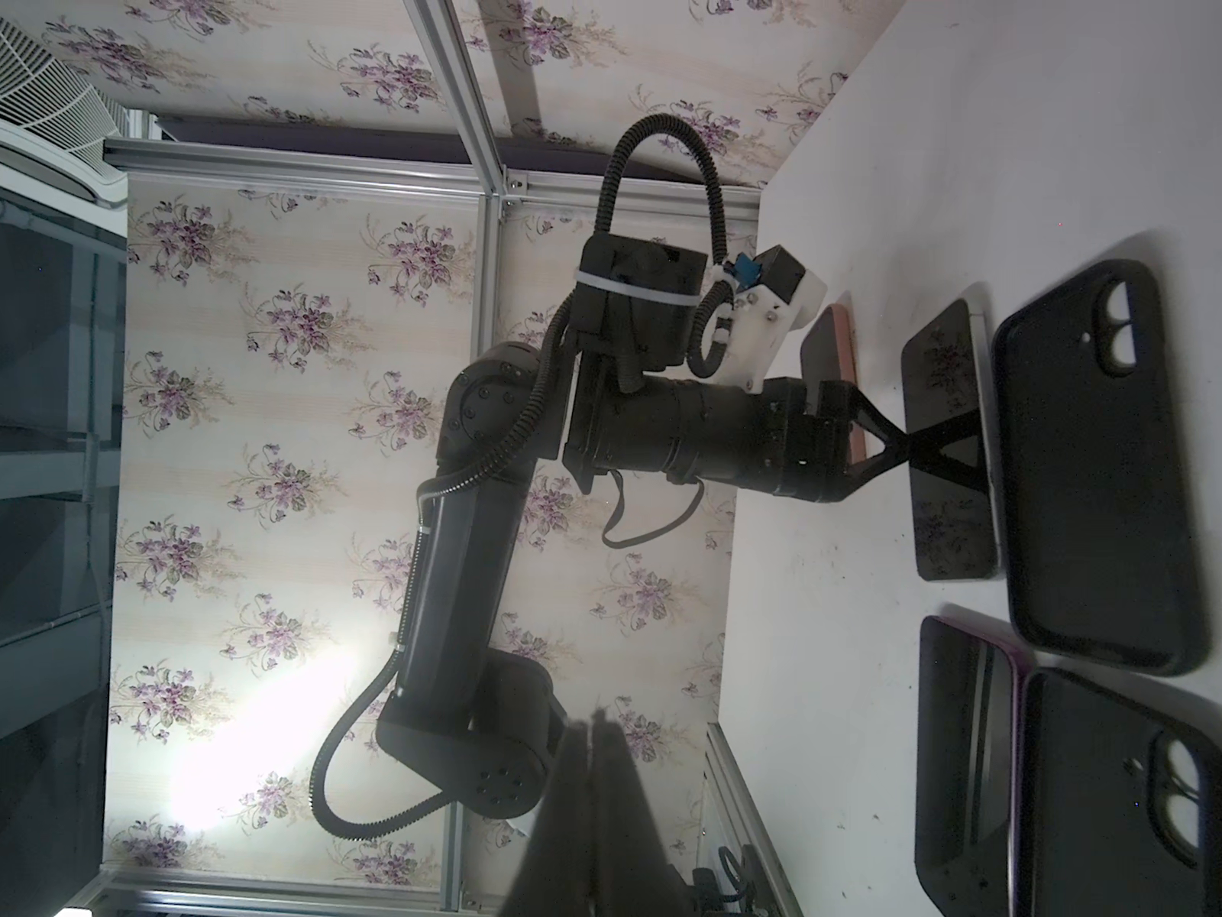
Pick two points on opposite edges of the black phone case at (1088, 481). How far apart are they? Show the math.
Actual size ≈ 15.4 cm
Edge pixels: (1061, 285), (1115, 664)
Size in pixels = sqrt((1115 - 1061)^2 + (664 - 285)^2) = 383 px
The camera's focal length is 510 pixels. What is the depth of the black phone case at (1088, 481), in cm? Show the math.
Distance from the camera = focal length * actual size / size in pixels = 510 * 15.4 / 383 = 20.5 cm
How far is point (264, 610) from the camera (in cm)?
80.0
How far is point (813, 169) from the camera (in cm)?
53.8
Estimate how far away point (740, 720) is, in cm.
64.9
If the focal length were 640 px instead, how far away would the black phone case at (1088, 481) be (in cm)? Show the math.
Distance from the camera = focal length * actual size / size in pixels = 640 * 15.4 / 383 = 25.7 cm
